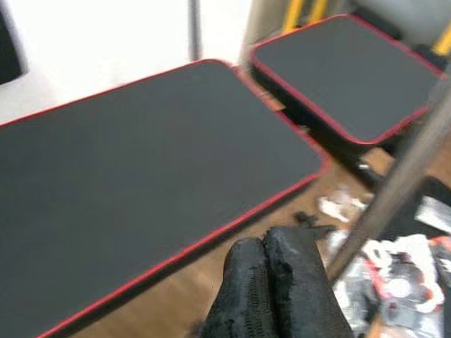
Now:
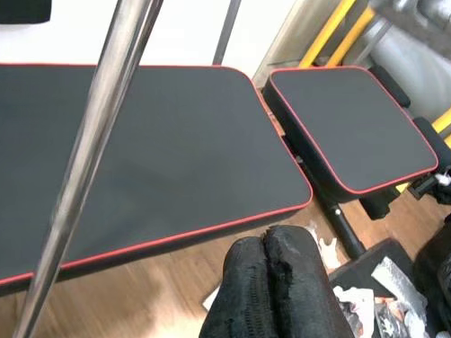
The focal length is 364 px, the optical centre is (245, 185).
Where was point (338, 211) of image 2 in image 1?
[362, 166]
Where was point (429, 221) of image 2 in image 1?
out of view
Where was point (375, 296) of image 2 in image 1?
[427, 238]
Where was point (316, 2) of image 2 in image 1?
out of view
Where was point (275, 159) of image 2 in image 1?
[278, 136]
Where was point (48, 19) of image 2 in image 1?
[23, 71]
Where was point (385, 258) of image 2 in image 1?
[427, 198]
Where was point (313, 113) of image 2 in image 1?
[305, 77]
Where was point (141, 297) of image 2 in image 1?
[196, 307]
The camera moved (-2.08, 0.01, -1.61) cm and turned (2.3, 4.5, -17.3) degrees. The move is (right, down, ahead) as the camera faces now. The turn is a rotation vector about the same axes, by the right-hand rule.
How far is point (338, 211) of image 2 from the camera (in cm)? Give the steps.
In image 1: (362, 166)
Lens distortion: small
Without the rotation = (362, 166) rotated by (-2.3, -4.5, 17.3) degrees = (330, 211)
Parallax in x = 330 - 338 = -8 px, too small to triangulate
Depth by eye: about 105.4 cm
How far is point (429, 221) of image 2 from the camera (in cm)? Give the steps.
In image 1: out of view, so can't triangulate
Depth by eye: about 129.0 cm
